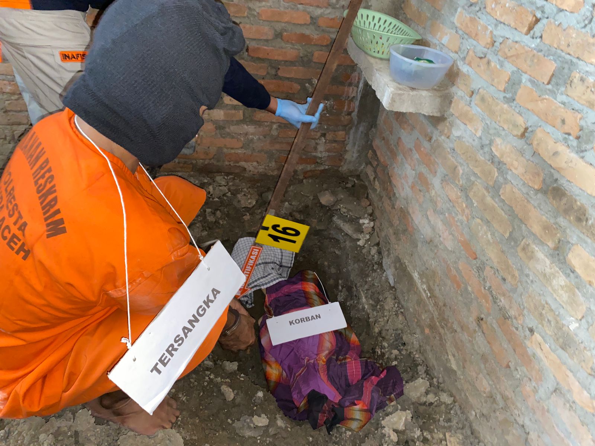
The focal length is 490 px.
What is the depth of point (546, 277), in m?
1.256
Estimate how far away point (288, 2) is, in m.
1.906
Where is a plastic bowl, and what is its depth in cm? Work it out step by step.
Position in the image: (416, 68)
Edges: (390, 62), (447, 70)
Span in the image = √((447 - 390)² + (70 - 62)²) = 58 px
Real span ≈ 18.0 cm
Distance from the camera = focal length × real span / span in the image = 490 × 18.0 / 58 = 152.1 cm
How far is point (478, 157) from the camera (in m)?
1.461
